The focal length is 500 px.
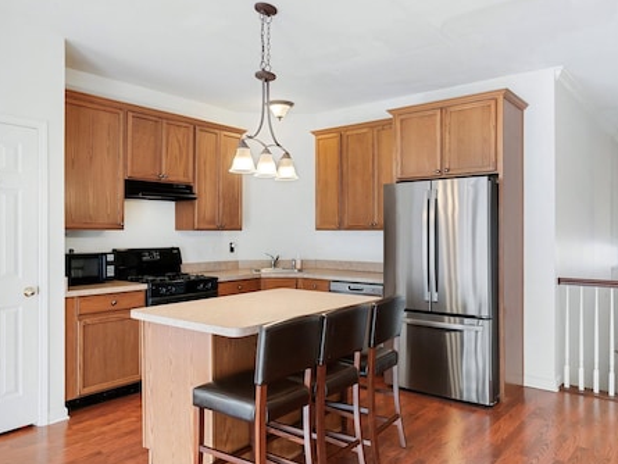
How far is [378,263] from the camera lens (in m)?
5.42

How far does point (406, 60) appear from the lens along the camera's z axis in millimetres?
4086

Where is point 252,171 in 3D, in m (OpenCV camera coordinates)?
(-0.34, -0.35, 2.96)

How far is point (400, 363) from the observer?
4.19 metres

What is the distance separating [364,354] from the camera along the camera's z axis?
284 cm

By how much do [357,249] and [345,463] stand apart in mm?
3040

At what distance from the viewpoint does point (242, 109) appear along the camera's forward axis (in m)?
5.68

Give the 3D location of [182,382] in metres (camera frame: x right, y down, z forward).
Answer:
(-0.65, 0.77, 2.52)

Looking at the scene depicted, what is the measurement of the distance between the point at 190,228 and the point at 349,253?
5.90 feet

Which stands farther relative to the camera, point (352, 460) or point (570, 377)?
point (570, 377)

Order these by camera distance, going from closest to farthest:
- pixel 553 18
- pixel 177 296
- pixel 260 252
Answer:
pixel 553 18, pixel 177 296, pixel 260 252

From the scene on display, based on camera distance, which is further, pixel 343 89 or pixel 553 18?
pixel 343 89

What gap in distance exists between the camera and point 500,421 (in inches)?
138

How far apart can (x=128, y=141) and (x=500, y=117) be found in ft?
10.0

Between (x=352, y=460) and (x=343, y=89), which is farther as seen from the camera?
(x=343, y=89)

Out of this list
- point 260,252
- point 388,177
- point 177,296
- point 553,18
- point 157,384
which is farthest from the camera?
point 260,252

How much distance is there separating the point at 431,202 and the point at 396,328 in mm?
1452

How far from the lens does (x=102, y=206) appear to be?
4.11 meters

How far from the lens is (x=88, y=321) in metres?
3.66

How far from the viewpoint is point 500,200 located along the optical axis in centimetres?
394

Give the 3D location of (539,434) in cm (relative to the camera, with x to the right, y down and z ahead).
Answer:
(151, 133, 327)

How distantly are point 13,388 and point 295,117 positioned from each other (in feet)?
13.5

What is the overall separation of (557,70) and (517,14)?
4.06 ft
